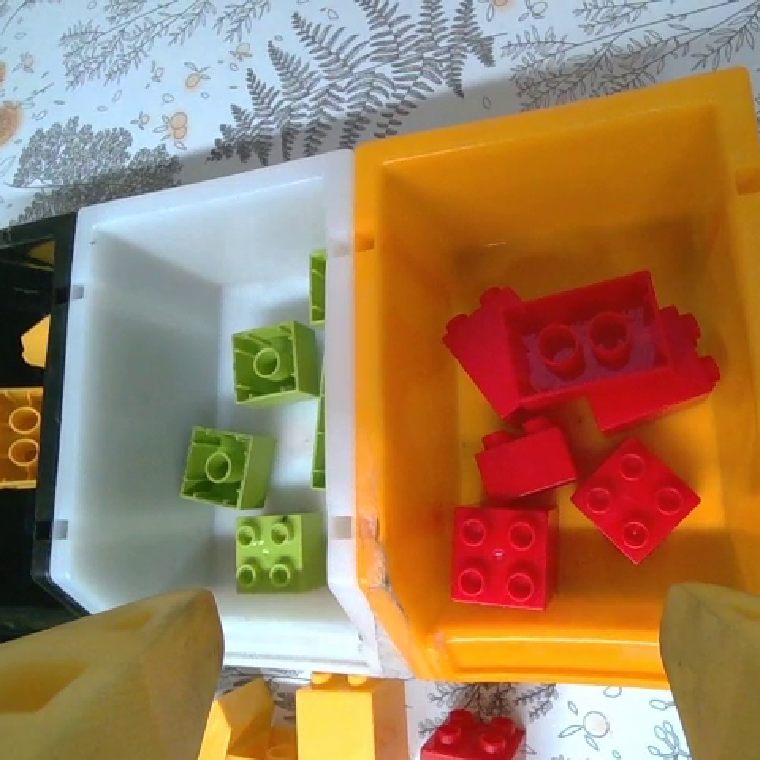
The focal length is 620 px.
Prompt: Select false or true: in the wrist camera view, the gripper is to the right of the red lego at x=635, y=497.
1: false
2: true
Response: 1

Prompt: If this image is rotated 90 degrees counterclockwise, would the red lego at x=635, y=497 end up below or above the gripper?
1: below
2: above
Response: 2

